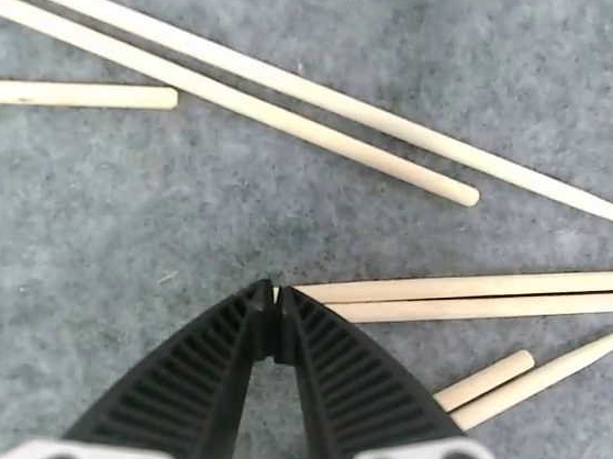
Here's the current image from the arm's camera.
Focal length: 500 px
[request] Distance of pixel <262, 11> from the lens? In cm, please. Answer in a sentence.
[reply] Pixel <262, 11> appears at a camera distance of 13.9 cm.
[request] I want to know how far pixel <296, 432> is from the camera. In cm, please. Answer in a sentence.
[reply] In camera coordinates, pixel <296, 432> has a depth of 14.0 cm.
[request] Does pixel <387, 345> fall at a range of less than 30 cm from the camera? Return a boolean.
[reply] true
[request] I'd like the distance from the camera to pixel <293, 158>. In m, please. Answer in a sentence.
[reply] In this image, the depth of pixel <293, 158> is roughly 0.140 m.
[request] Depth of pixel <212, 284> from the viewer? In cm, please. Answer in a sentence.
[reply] Relative to the camera, pixel <212, 284> sits at a depth of 13.7 cm.
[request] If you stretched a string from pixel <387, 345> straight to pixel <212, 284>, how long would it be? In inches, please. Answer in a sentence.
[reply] The real-world distance between pixel <387, 345> and pixel <212, 284> is approximately 2.1 in.
